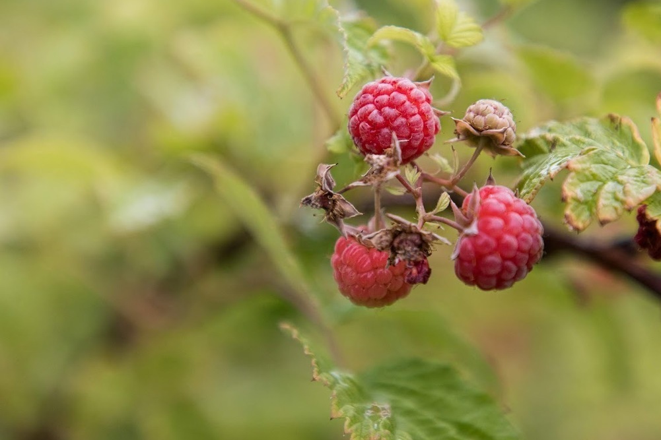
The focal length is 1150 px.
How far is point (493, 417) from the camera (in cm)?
22.7
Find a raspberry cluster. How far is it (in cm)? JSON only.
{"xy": [405, 241], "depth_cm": 19.0}
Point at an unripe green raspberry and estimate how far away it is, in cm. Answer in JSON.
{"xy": [488, 127], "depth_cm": 19.7}
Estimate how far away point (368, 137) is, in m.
0.199
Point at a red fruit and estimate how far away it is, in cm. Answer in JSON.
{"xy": [498, 241], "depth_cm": 18.8}
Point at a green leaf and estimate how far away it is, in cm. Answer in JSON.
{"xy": [257, 221], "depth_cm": 23.8}
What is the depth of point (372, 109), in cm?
19.7
